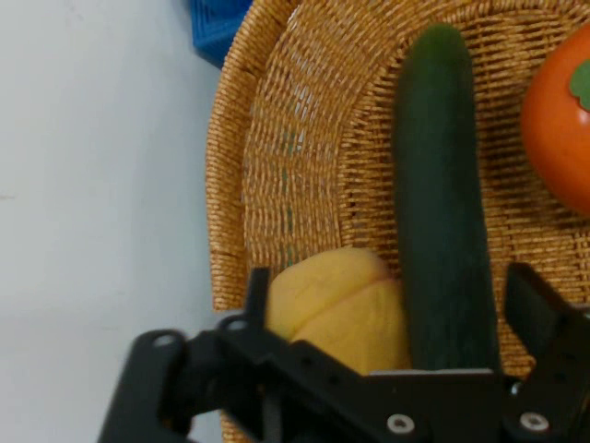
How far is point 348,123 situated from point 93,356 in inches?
8.86

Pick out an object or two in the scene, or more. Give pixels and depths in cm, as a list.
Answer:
- yellow peach (332, 305): 22.8 cm

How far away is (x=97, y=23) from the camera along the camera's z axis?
41.3 centimetres

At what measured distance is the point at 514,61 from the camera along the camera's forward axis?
0.902 feet

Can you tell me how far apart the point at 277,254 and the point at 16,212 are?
17.1cm

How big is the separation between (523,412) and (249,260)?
0.200m

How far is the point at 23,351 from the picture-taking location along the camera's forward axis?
334mm

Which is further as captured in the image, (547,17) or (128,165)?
(128,165)

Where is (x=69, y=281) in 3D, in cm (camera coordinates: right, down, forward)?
(-14.6, 4.0, 36.4)

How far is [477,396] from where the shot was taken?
0.111m

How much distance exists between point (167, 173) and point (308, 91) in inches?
7.31

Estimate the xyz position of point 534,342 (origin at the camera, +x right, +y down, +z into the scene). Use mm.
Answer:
(68, 35, 160)

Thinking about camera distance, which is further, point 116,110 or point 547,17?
point 116,110

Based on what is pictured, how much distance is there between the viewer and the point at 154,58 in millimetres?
449

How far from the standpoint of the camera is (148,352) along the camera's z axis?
128 millimetres

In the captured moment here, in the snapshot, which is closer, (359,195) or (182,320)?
(359,195)

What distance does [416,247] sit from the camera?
0.717 ft

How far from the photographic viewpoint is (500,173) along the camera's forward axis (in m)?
0.271
